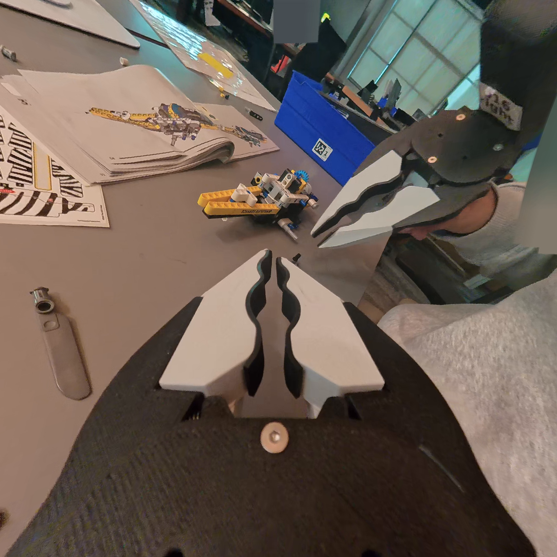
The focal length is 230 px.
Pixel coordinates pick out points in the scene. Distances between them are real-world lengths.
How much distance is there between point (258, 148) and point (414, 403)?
1.445 ft

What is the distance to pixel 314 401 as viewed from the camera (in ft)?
0.246

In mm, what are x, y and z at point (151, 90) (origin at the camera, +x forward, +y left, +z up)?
(270, 147, 217)

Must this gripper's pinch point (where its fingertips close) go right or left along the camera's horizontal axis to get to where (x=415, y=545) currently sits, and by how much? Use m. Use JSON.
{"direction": "right", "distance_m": 0.022}

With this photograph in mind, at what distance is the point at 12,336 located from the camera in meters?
0.114

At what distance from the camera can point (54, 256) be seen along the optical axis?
5.67 inches

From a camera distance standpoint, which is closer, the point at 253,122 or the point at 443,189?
the point at 443,189

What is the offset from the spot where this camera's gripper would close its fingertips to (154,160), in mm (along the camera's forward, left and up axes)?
(84, 126, 105)

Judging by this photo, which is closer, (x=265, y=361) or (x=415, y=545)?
(x=415, y=545)

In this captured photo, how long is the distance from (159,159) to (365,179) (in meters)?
0.204

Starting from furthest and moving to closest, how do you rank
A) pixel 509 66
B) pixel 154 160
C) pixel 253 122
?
pixel 253 122, pixel 154 160, pixel 509 66

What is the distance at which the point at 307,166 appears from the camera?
0.503 m

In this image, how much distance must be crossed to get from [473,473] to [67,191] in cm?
25.5

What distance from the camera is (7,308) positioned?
119mm

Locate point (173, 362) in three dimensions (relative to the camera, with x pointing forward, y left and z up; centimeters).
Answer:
(7.0, 3.1, -2.5)

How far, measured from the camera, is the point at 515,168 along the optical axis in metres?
2.809

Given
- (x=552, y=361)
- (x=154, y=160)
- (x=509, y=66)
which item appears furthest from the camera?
(x=154, y=160)

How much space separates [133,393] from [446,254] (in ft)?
14.664

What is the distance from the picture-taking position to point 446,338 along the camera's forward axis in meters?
0.211

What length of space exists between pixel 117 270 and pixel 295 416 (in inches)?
6.36

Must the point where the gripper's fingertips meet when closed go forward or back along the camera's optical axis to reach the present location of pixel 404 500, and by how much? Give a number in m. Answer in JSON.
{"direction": "back", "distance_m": 0.111}

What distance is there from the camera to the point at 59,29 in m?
0.293

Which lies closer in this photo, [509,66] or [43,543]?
[43,543]

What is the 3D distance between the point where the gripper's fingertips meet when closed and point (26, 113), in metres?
0.242

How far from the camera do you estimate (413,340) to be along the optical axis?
22.6cm

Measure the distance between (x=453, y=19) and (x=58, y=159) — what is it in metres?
7.680

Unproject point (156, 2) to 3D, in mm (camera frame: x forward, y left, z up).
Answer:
(3214, 1678, 3792)
